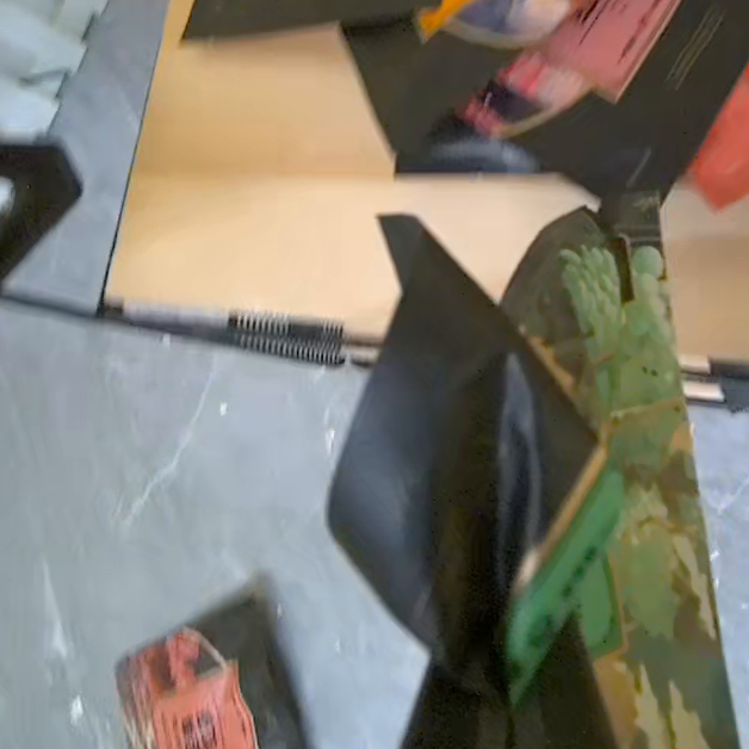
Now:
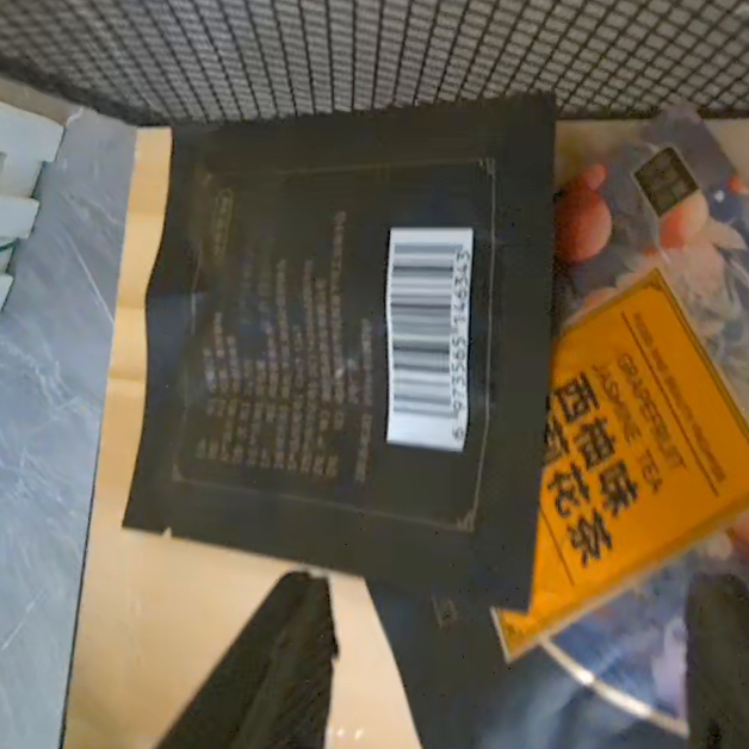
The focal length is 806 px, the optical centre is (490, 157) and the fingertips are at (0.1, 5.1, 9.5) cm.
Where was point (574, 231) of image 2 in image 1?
out of view
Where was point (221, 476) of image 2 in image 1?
[249, 0]
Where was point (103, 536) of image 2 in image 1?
[164, 69]
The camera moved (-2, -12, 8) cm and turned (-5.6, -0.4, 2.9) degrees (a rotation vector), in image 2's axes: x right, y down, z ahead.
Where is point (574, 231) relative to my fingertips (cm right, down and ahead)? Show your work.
Same point in image 1: out of view, so can't triangulate
Estimated depth ≈ 14.0 cm
Right of the camera = (x − centre x) × depth ÷ focal length = (574 − 490) × 14.0 ÷ 806 = 1.5 cm
Down from the camera = (y − centre y) × depth ÷ focal length = (231 − 157) × 14.0 ÷ 806 = 1.3 cm
From the fingertips = (right, down, depth) − fingertips = (1.5, 1.3, 14.0) − (0.1, 5.1, 9.5) = (1.4, -3.8, 4.5) cm
Between the fingers? no
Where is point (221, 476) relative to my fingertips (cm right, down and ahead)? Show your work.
Same point in image 1: (249, 0)
Lens distortion: small
With the camera's turn undone = (249, 0) rotated by (5.6, 0.4, -2.9) degrees = (240, -70)
Parallax in y = -70 − 476 = -546 px
Pixels from centre = -70 − 157 = -227 px
Depth = (focal length × move down − pixels from centre × move ahead) ÷ parallax = (806 × (-12) − (-227) × 8) ÷ (-546) = (-9672 − (-1816)) ÷ (-546) = -7856 ÷ (-546) = 14.4 cm
Right of the camera ≈ -4.8 cm
Down from the camera ≈ 5.3 cm
From the fingertips = (right, down, depth) − fingertips = (-4.8, 5.3, 14.4) − (0.1, 5.1, 9.5) = (-4.9, 0.2, 4.9) cm
Between the fingers? no
